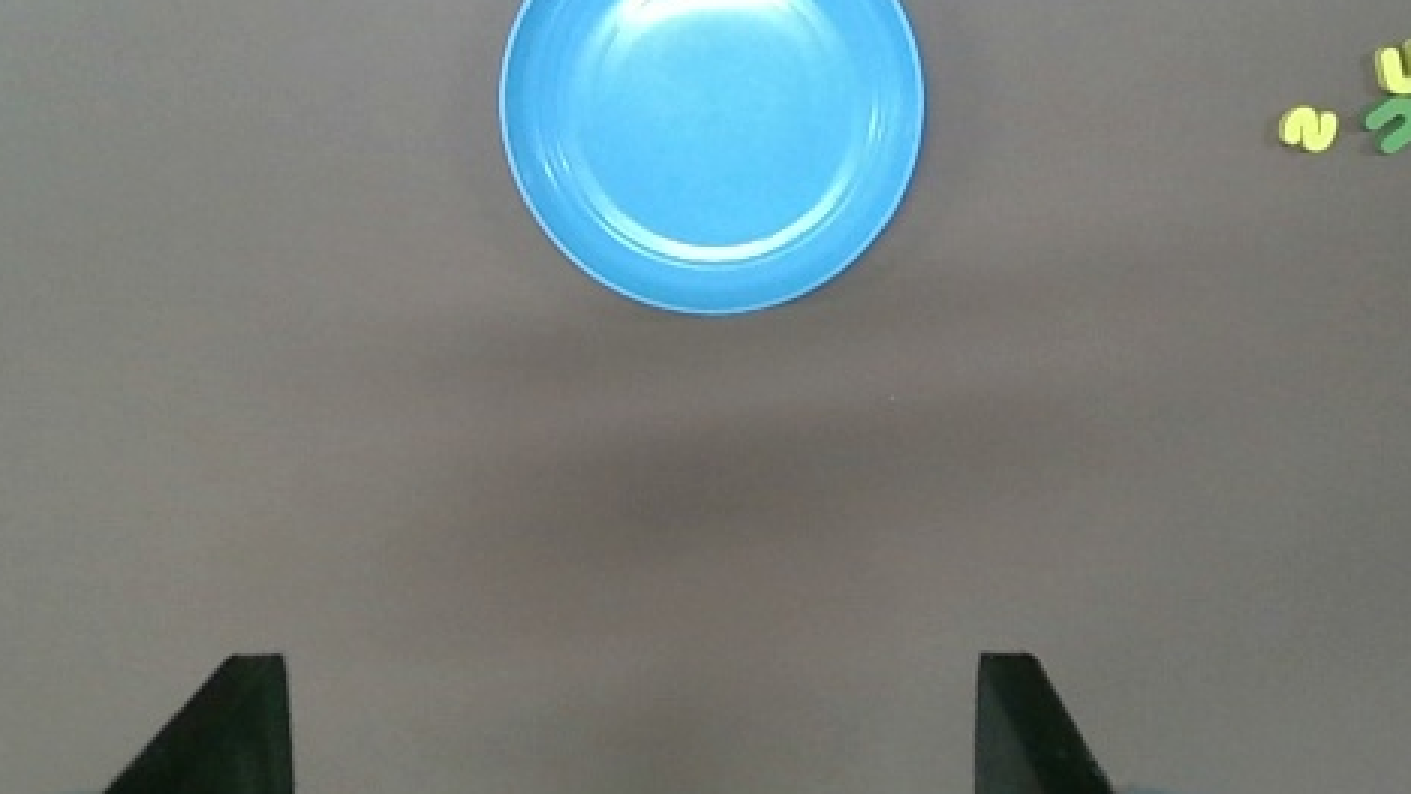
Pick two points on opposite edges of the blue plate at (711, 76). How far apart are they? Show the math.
Physical size ≈ 19.7 cm
Opposite edges: (500, 100), (922, 100)
Size in the image = 922 − 500 = 422 px
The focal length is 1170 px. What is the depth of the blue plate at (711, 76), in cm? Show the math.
Depth = focal length × physical size ÷ size in the image = 1170 × 19.7 ÷ 422 = 54.6 cm
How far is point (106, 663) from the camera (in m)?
0.628
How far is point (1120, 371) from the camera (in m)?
0.588
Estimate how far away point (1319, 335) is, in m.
0.582
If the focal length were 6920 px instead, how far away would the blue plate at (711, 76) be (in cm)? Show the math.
Depth = focal length × physical size ÷ size in the image = 6920 × 19.7 ÷ 422 = 323.0 cm
